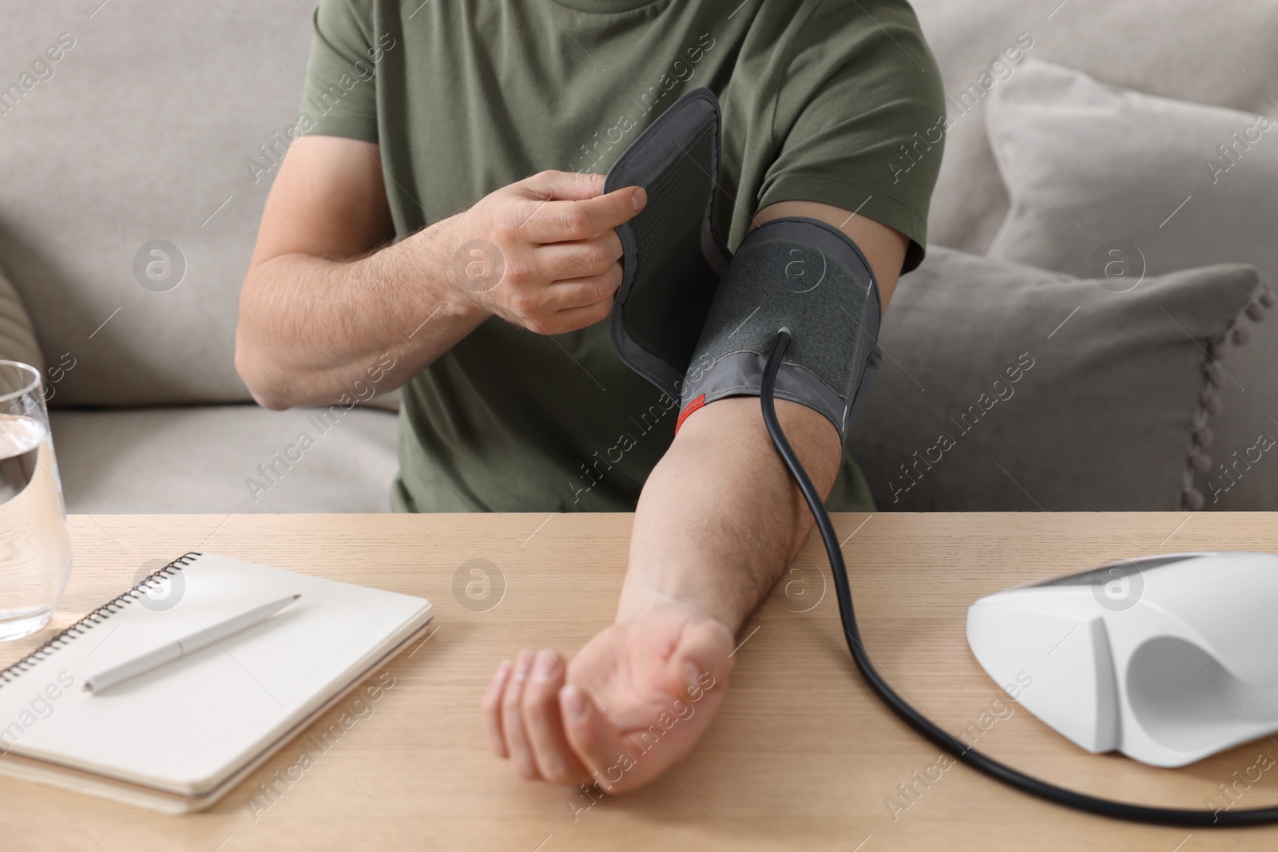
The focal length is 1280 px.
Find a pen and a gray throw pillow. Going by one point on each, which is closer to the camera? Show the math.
Pen: at (184, 644), depth: about 69.7 cm
Gray throw pillow: at (1043, 387), depth: about 122.4 cm
Compare the depths: 69.7 < 122.4
Closer: pen
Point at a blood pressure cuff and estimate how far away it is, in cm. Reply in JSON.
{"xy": [735, 295], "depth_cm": 89.7}
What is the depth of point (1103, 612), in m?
0.66
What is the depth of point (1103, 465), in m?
1.20
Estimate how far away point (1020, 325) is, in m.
1.24
